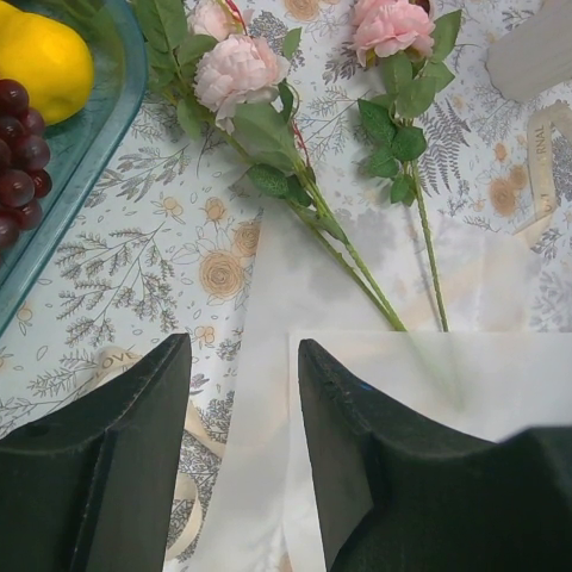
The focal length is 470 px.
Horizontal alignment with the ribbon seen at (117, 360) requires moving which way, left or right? Going by the photo, left.
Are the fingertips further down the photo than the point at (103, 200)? Yes.
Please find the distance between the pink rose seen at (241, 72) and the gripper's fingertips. Around 10.0 inches to the pink rose seen at (241, 72).
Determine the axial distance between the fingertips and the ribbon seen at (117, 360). Something like 3.9 inches.
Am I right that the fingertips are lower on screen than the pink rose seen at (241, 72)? Yes.
